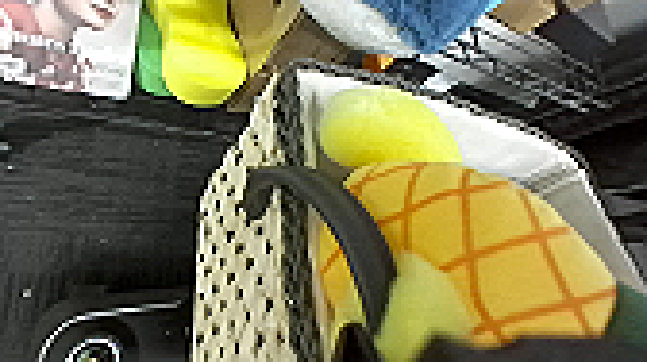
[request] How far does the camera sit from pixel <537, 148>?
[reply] 36.4 cm.
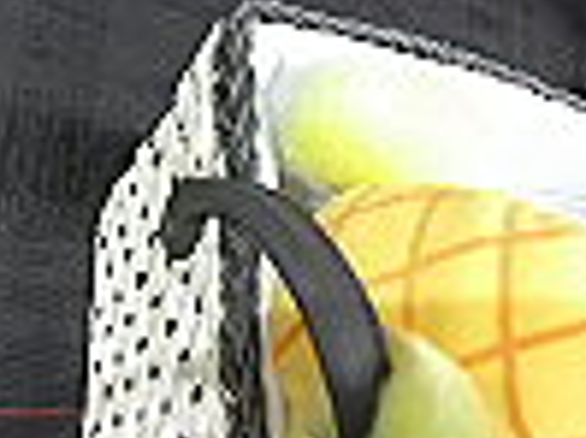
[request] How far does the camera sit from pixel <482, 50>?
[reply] 108.2 cm.
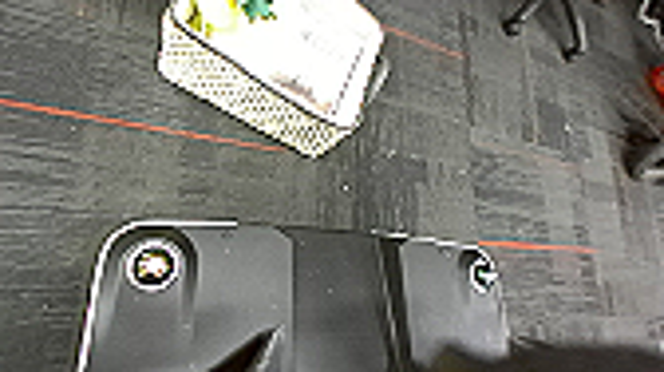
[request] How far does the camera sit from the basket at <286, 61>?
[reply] 77.2 cm.
